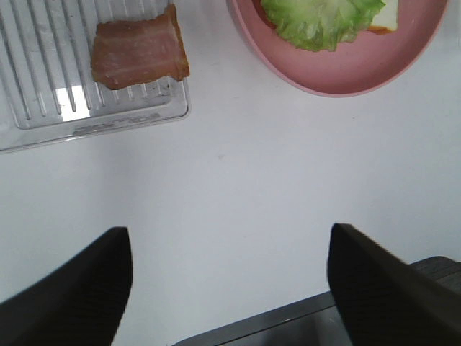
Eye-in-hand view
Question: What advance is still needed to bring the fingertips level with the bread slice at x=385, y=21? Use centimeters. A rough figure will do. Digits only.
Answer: 23

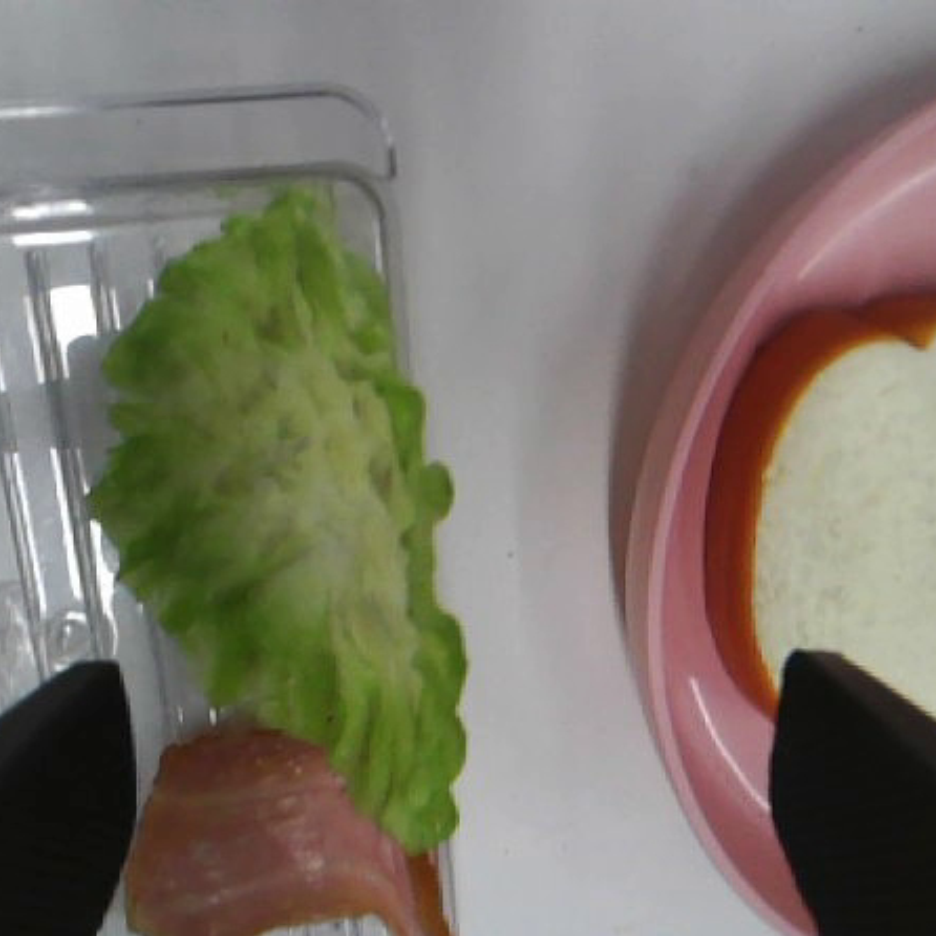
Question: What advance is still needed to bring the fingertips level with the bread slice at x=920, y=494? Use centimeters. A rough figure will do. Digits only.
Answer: 10

